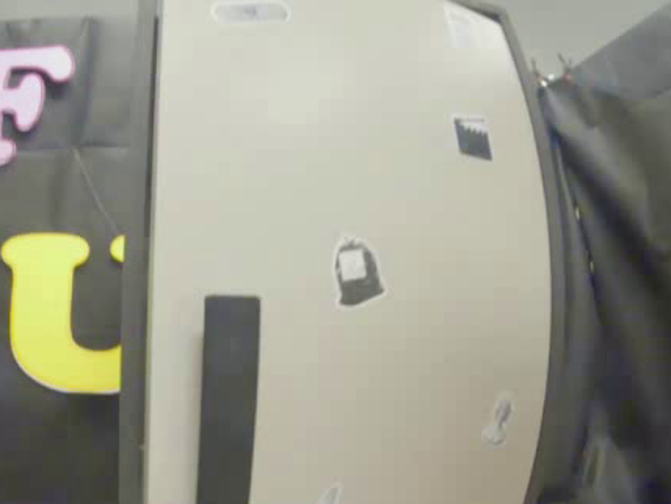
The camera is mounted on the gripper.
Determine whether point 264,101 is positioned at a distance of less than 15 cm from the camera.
no
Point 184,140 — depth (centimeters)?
approximately 33.5 cm
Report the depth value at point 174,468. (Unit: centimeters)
approximately 29.9 cm
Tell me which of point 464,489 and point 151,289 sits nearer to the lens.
point 151,289
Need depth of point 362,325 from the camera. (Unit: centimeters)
approximately 36.8 cm
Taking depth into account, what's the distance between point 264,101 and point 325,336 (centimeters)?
approximately 20.2 cm
